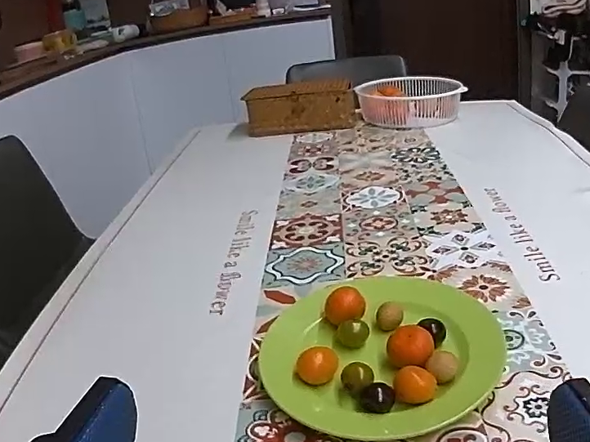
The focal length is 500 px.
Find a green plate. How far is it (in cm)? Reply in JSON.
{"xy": [462, 387], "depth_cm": 39.4}
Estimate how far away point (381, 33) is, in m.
2.421
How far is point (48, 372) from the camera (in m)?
0.472
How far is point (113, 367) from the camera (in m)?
0.475
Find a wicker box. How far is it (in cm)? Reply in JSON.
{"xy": [299, 107], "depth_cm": 115.6}
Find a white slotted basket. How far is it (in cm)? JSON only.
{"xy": [411, 101], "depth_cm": 107.5}
